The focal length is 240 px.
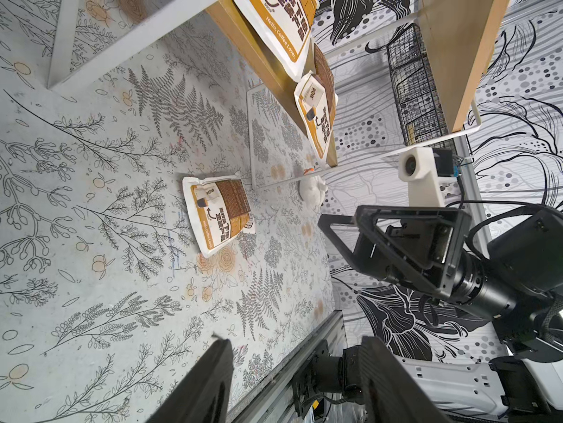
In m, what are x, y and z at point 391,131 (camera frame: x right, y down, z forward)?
(0.379, -0.254, 0.795)

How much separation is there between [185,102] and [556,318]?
0.493 meters

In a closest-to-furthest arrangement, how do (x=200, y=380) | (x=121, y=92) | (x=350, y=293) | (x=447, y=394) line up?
(x=200, y=380), (x=121, y=92), (x=447, y=394), (x=350, y=293)

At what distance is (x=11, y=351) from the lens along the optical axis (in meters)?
0.161

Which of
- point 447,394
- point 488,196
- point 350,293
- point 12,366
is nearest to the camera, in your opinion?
point 12,366

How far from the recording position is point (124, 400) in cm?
20.8

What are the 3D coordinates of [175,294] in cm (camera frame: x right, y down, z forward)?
(-11.7, 8.7, 27.0)

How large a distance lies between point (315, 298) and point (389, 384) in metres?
0.592

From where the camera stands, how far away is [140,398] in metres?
0.219

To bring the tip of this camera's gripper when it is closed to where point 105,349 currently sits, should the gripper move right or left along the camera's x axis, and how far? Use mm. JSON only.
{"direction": "left", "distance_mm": 151}

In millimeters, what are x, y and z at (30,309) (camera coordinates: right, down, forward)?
(-172, 63, 172)

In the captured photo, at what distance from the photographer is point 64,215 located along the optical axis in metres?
0.198

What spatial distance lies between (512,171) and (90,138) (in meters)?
0.918

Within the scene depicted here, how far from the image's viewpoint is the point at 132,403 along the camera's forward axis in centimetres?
21.4

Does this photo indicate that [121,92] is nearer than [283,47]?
No

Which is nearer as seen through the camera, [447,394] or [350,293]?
[447,394]

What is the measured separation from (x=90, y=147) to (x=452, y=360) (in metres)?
0.931

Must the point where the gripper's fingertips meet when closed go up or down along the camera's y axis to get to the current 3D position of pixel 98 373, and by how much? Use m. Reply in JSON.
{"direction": "down", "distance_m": 0.071}

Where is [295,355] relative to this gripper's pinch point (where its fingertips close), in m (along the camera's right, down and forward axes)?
(0.024, 0.220, 0.383)

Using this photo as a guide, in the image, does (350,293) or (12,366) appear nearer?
(12,366)

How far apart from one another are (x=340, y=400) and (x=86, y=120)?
624mm

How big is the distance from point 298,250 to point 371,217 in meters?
0.411

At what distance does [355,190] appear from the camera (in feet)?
2.738

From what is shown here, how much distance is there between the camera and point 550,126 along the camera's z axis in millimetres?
603

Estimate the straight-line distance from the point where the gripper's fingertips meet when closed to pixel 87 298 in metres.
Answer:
0.194

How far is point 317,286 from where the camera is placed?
649mm

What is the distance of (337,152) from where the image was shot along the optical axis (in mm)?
873
